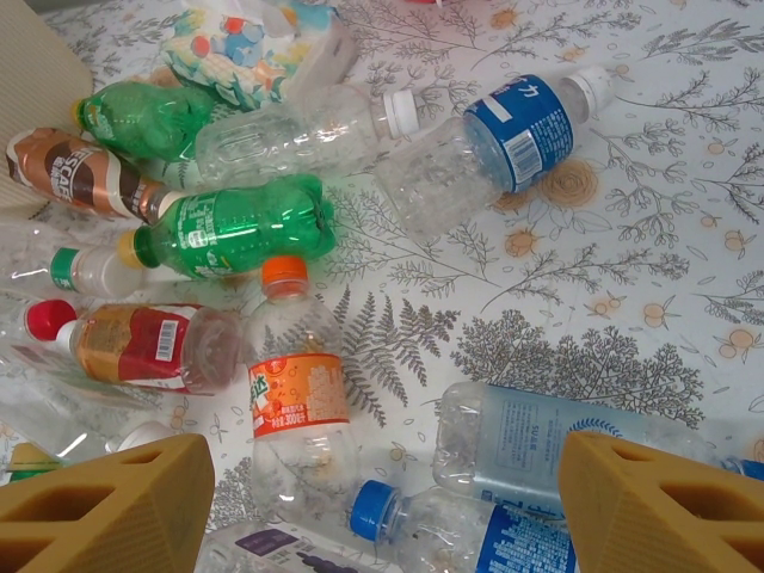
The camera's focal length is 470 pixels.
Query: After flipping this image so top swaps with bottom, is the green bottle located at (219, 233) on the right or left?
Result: left
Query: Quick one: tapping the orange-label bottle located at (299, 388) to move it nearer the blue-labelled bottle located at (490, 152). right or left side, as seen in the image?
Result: left
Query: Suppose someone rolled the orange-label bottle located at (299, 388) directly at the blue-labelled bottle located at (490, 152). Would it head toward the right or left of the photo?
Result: right
